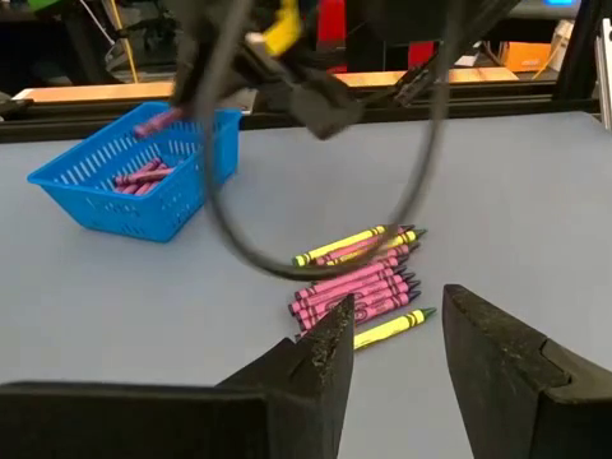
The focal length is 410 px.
**Question:** nearer the camera? the spot at (200, 324) or the spot at (251, 47)
**Answer:** Looking at the spot at (200, 324) and the spot at (251, 47), what sits nearer the lens is the spot at (251, 47).

**Question:** i need the depth for the spot at (320, 195)
**Answer:** By my estimate, the spot at (320, 195) is 15.2 inches from the camera.

**Question:** Tell me how far it is between the spot at (181, 366) and the spot at (251, 47).
**Answer:** A straight line from the spot at (181, 366) to the spot at (251, 47) would be 7.6 inches long.

**Question:** Estimate depth: the spot at (181, 366).
**Answer:** The z-distance from the camera to the spot at (181, 366) is 10.2 inches.

**Question:** From the camera's point of view, is the spot at (282, 288) or the spot at (0, 128) farther away?
**Answer:** Measured from the camera, the farther of the spot at (0, 128) and the spot at (282, 288) is the spot at (0, 128).

**Question:** What's the camera's distance to the spot at (471, 28)?
**Answer:** The camera is separated from the spot at (471, 28) by 16.8 inches.

